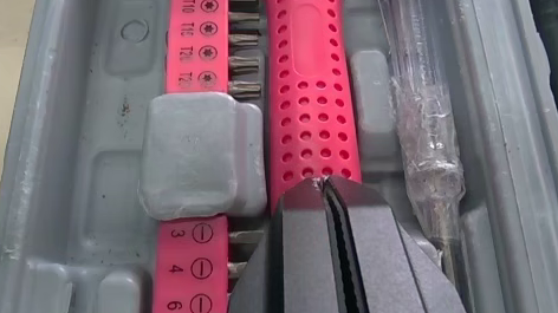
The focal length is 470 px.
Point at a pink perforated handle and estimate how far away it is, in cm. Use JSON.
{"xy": [304, 69], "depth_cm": 12.1}
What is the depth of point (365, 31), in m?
0.137
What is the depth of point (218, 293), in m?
0.102
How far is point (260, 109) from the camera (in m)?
0.124
